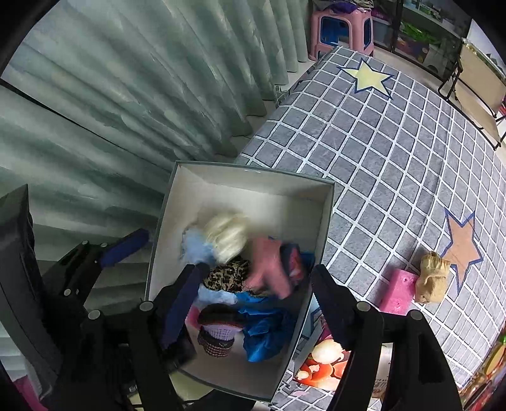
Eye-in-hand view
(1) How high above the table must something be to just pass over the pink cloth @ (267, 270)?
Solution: Approx. 0.068 m.
